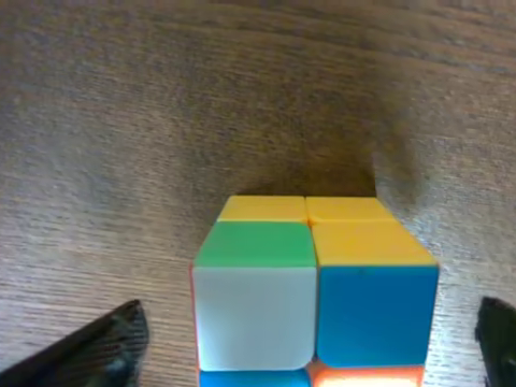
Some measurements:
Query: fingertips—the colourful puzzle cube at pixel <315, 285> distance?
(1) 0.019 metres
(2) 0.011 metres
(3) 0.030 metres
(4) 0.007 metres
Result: 3
